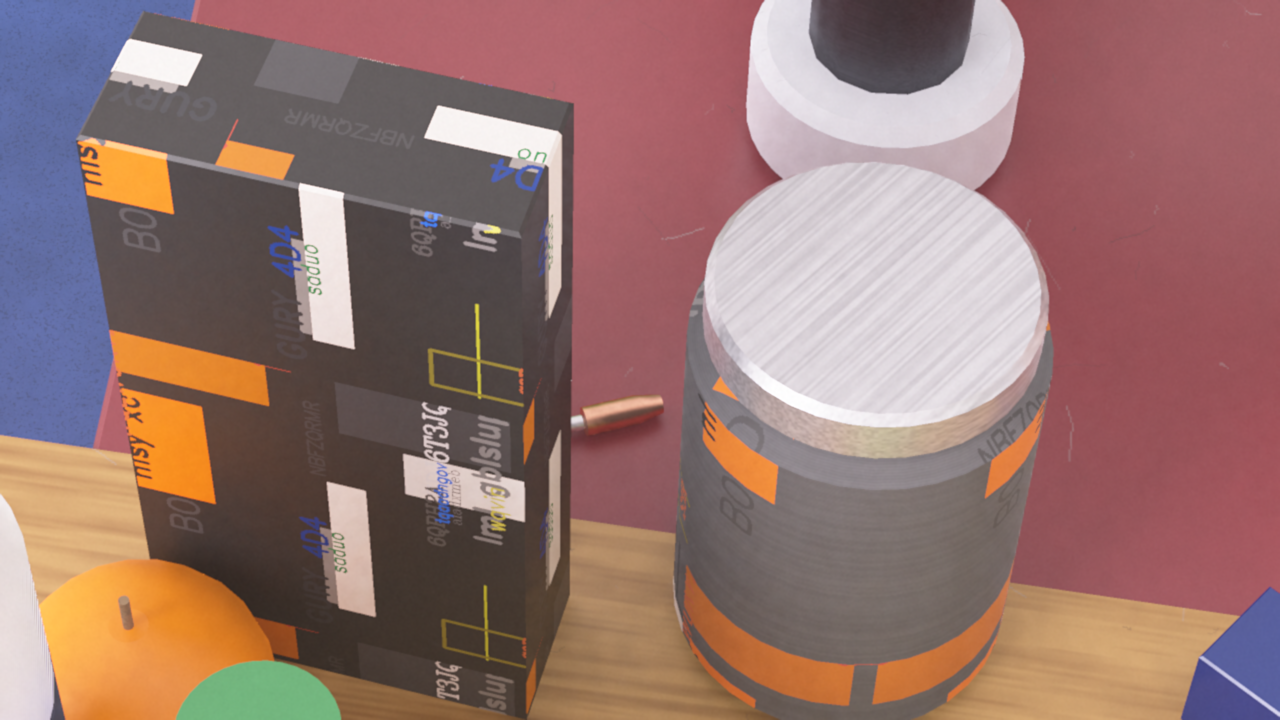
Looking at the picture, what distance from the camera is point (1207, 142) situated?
0.875m

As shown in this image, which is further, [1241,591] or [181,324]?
[1241,591]

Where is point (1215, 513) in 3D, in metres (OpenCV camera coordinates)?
(0.147, 0.039, 0.795)

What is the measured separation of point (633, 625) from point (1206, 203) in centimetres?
21.3

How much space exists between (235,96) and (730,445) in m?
0.134

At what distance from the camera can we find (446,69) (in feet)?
2.906

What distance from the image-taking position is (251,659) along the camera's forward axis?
707mm

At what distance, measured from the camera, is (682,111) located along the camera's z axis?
0.878 metres

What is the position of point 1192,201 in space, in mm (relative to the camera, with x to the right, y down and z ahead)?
(153, -44, 861)

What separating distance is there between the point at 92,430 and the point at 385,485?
41.91 inches

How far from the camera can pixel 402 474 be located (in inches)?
26.94

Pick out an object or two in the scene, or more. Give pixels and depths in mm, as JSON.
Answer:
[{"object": "jar", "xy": [857, 441], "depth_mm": 660}, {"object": "plug", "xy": [617, 413], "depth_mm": 801}]

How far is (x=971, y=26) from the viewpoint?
84.4cm

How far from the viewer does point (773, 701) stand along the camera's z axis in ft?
2.433

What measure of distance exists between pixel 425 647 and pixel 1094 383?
0.655 ft

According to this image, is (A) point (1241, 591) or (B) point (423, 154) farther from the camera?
(A) point (1241, 591)

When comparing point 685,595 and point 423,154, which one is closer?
point 423,154

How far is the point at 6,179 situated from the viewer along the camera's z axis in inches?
72.38
